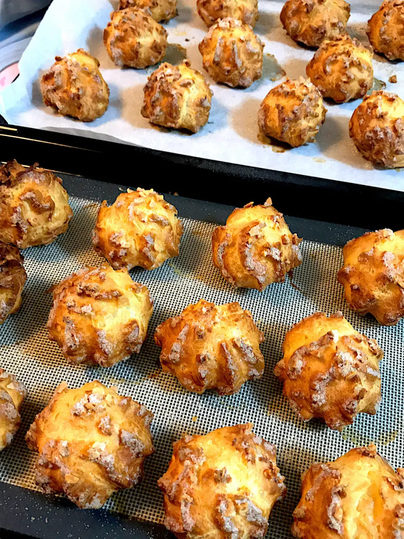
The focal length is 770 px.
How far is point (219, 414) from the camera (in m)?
0.339
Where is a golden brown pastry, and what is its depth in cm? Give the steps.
Position in the image: (90, 443)
Edge pixels: (37, 484), (140, 404)
Apparent span = √((140 − 37)² + (484 − 404)²) = 130 px
True span ≈ 5.3 cm
Distance from the camera = focal length × true span / apparent span = 770 × 5.3 / 130 = 31.4 cm
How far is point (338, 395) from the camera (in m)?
0.326
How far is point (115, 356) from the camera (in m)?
0.345
